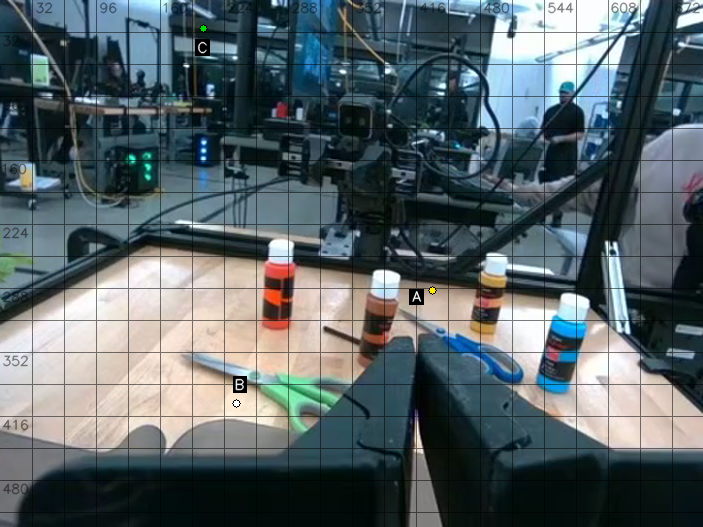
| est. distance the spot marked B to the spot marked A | 40.5 cm |
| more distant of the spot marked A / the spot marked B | the spot marked A |
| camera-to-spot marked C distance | 440.3 cm |
